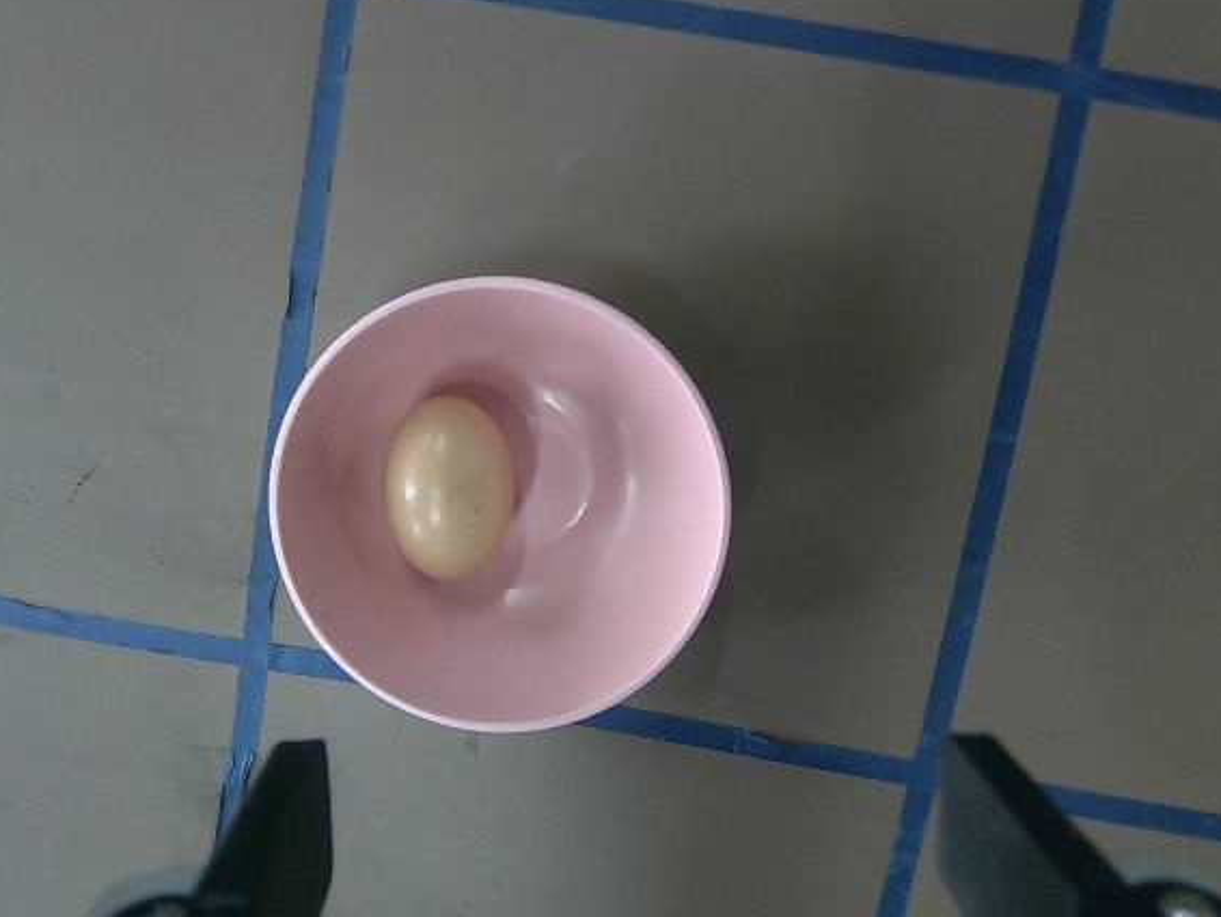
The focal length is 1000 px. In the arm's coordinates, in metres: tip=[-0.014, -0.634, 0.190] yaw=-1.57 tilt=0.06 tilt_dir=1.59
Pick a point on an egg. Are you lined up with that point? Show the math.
Egg: pixel (449, 475)
Where the gripper would land: (619, 518)
Gap right in the image ≈ -0.053 m
Gap up in the image ≈ 0.018 m
Image right, in the arm's axes = (cos(yaw), sin(yaw)) = (cos(-1.57), sin(-1.57)) = (0.001, -1.000)
Image up, in the arm's axes = (-sin(yaw), cos(yaw)) = (1.000, 0.001)
Move = gap right * image right + gap up * image up = -0.053 * (0.001, -1.000) + 0.018 * (1.000, 0.001) = (0.018, 0.053) m
Target = tip + move = (-0.014, -0.634) + (0.018, 0.053) = (0.004, -0.581) m
Distance to move = sqrt(0.018^2 + 0.053^2) = 0.056 m
Lined up (within 0.02 m)? 0.056 >= 0.02, so no
